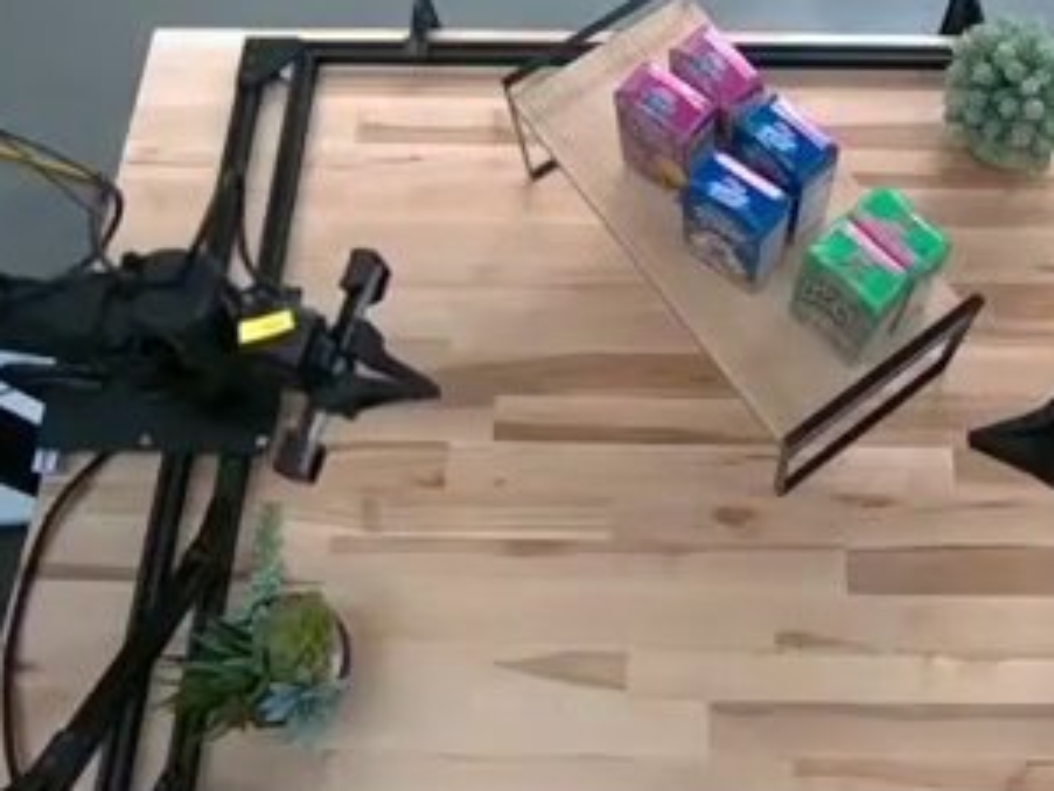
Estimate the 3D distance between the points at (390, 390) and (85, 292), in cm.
25.1
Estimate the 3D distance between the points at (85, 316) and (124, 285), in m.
0.10
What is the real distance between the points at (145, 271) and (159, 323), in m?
0.04
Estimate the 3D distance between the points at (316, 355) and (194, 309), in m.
0.11
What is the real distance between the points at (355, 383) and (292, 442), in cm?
6.2
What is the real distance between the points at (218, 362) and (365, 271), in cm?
13.0
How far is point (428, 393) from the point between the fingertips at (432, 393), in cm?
0.6
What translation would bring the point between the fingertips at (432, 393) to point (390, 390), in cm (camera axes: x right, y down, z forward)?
-3.0, -0.4, -1.0
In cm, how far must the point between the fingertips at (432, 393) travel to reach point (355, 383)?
5.8
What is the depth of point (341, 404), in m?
0.85
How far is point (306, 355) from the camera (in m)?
0.84
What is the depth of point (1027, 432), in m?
0.78
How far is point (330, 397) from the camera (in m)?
0.83
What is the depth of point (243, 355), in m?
0.84
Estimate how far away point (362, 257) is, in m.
0.86
